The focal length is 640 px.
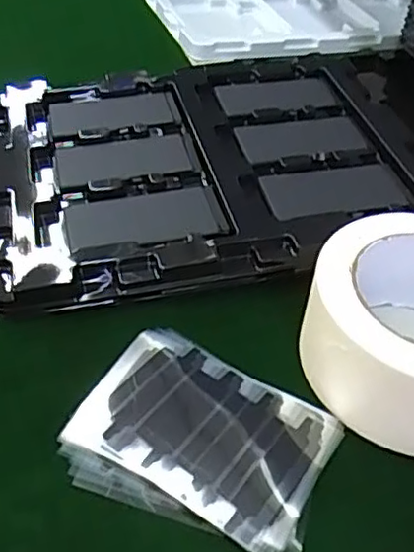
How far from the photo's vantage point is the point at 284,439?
0.950 feet

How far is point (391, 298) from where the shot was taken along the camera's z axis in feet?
1.18

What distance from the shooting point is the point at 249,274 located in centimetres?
36.5

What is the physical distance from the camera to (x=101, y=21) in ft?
2.39

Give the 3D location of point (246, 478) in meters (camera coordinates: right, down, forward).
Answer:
(0.017, 0.085, 0.274)

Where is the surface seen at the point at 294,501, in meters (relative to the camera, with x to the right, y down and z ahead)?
(0.036, 0.093, 0.268)

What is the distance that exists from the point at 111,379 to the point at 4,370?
0.05 metres

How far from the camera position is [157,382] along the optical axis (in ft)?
1.01

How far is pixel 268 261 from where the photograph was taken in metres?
0.37

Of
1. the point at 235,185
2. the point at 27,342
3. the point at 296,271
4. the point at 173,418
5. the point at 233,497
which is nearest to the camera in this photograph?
the point at 233,497

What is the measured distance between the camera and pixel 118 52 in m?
0.74

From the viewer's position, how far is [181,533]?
262mm

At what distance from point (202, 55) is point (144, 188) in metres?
0.25

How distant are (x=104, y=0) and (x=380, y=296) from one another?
0.56 metres

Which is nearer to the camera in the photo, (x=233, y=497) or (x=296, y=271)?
(x=233, y=497)

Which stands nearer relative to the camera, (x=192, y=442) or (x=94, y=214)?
(x=192, y=442)

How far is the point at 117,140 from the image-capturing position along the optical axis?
1.488 feet

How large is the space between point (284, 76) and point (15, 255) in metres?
0.29

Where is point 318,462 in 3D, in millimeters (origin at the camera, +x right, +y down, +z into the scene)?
(49, 81, 282)

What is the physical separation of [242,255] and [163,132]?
142mm

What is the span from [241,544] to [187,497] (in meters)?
0.03

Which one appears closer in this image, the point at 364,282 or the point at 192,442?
the point at 192,442

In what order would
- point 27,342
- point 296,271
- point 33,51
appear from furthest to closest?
point 33,51
point 296,271
point 27,342
